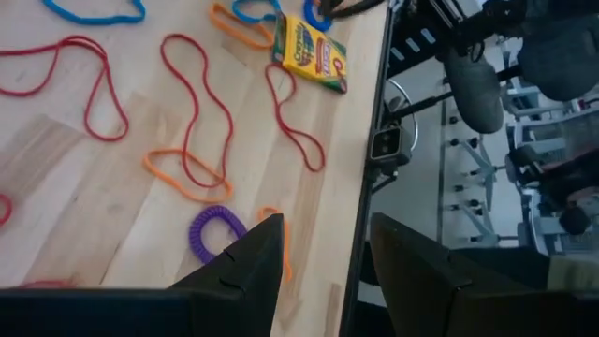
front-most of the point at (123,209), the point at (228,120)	the point at (123,209)
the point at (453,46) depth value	28.1 in
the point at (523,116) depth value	91.6 in
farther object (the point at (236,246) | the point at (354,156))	the point at (354,156)
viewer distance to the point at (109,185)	8.6 in
